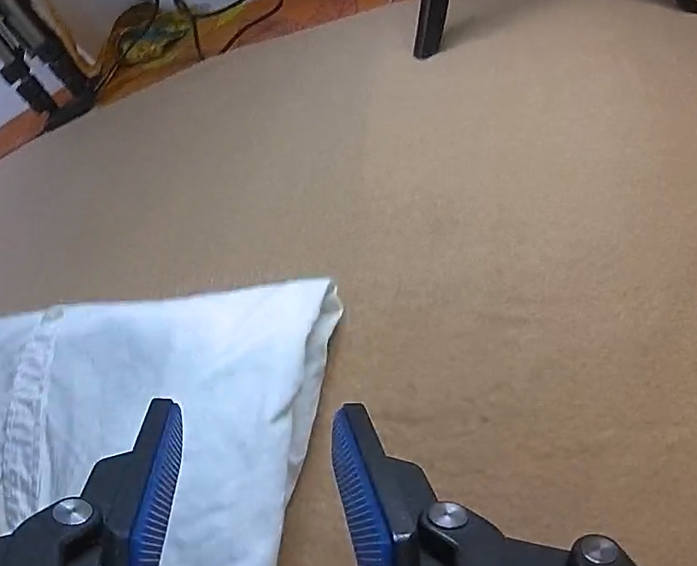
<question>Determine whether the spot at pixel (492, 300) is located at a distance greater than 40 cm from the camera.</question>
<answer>Nope</answer>
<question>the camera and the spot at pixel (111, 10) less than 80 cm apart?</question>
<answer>Yep</answer>
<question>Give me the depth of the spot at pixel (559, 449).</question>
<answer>Its depth is about 15.1 cm.</answer>
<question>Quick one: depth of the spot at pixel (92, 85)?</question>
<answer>Roughly 42.5 cm.</answer>
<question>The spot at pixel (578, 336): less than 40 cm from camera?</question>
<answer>Yep</answer>
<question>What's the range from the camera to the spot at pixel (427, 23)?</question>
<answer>Around 26.2 cm.</answer>
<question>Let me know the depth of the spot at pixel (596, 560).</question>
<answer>Around 7.4 cm.</answer>
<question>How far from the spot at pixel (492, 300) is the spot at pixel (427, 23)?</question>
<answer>Roughly 16.5 cm.</answer>
